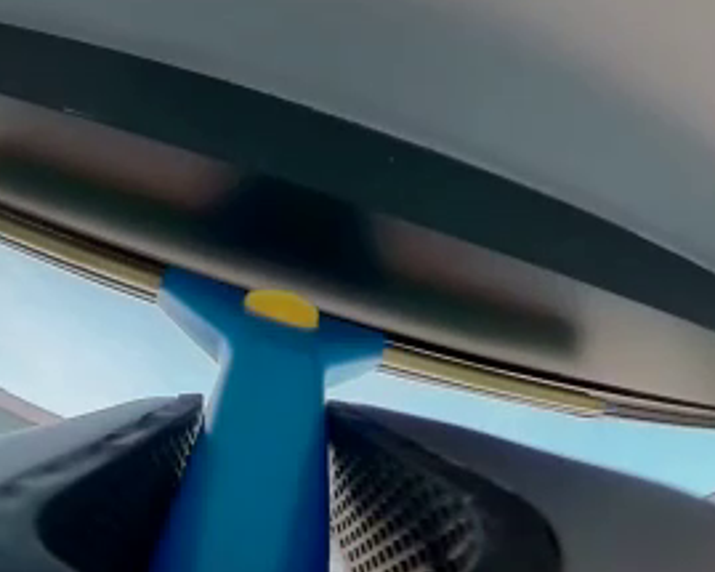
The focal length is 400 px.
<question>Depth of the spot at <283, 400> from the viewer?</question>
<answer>99mm</answer>
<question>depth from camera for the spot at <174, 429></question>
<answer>82mm</answer>
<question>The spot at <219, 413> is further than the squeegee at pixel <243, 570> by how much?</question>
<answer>23mm</answer>
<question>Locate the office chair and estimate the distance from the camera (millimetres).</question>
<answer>I can't find the office chair in this picture.</answer>
